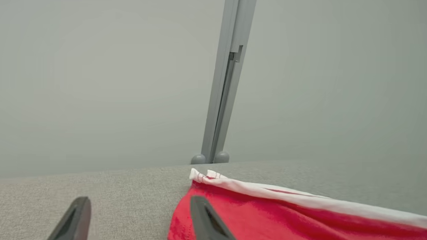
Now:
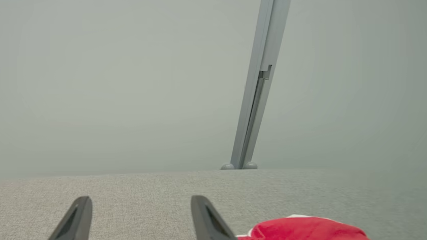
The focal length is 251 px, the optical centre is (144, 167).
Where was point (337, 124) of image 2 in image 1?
[309, 109]
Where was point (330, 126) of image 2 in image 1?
[302, 112]
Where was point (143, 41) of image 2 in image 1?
[98, 17]
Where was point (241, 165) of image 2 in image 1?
[212, 156]
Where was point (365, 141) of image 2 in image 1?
[337, 127]
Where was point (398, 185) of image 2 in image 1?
[379, 175]
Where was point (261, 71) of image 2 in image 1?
[231, 53]
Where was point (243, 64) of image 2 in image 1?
[212, 44]
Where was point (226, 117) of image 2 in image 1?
[195, 104]
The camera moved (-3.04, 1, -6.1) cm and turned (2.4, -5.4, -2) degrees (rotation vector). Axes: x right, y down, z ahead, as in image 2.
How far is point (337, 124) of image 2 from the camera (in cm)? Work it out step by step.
Match in image 1: (309, 109)
Lens distortion: too large to triangulate
Depth by eye ≈ 66.6 cm
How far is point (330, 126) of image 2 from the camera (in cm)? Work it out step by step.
Match in image 1: (302, 112)
Lens distortion: too large to triangulate
Depth by eye ≈ 67.0 cm
